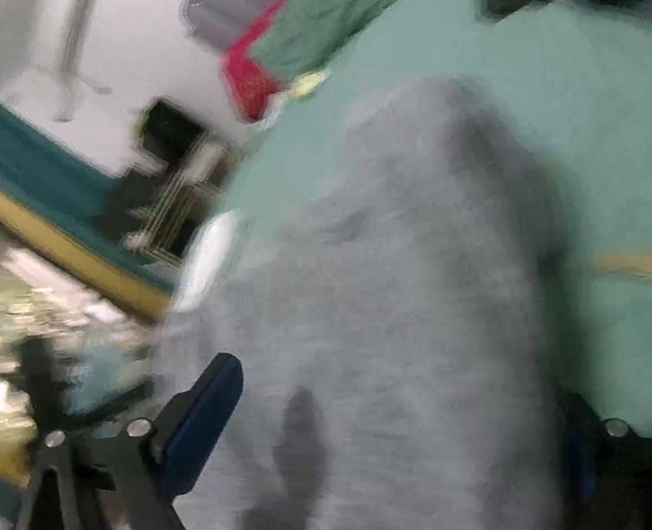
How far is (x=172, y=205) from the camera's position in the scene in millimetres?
1933

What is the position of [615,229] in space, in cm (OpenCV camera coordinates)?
(9.5, -1.1, 8.3)

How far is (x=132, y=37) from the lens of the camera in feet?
5.099

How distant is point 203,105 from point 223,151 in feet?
1.176

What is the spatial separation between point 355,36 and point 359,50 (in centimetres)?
23.8

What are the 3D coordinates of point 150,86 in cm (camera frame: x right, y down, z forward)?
(-124.0, -117.8, 186.2)

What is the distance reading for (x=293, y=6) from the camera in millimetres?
881

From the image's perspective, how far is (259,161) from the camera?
2.809 feet

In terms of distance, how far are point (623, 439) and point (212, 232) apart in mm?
658

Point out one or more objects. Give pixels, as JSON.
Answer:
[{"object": "teal curtain", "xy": [36, 163]}]

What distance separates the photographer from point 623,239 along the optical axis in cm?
7.9

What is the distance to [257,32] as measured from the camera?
49.66 inches

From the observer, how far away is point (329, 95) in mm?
572

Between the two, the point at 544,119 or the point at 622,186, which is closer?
the point at 622,186

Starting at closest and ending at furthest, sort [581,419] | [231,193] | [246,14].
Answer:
[581,419]
[231,193]
[246,14]

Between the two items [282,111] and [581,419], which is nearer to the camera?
[581,419]

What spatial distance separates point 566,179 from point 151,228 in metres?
2.047

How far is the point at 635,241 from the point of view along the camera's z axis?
0.245ft
